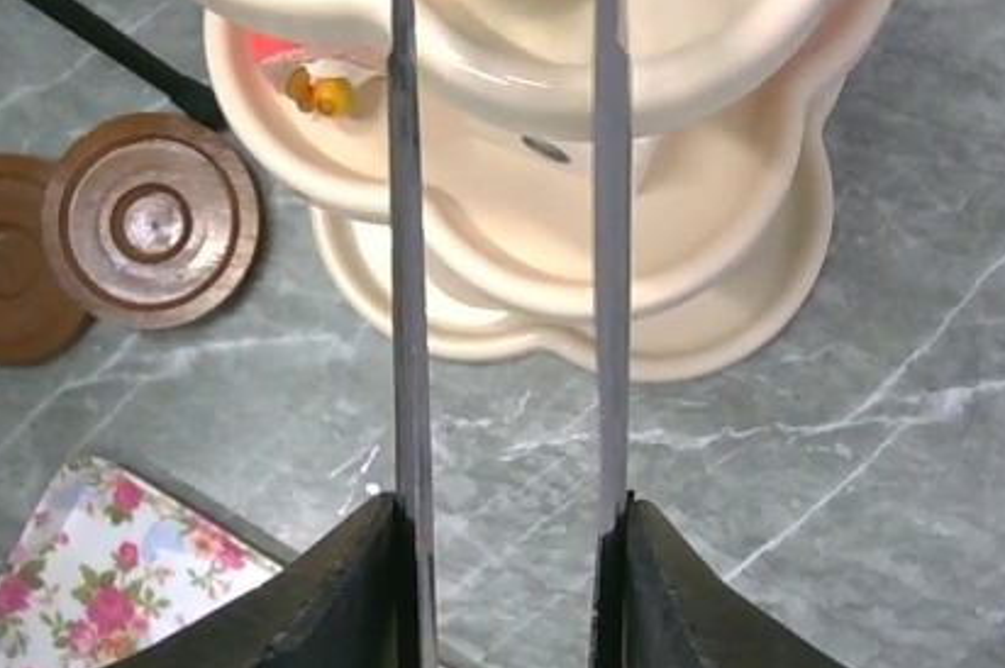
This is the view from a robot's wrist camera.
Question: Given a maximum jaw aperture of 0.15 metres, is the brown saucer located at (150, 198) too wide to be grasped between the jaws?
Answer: No.

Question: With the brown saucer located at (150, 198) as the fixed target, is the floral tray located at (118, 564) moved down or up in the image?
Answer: Up.

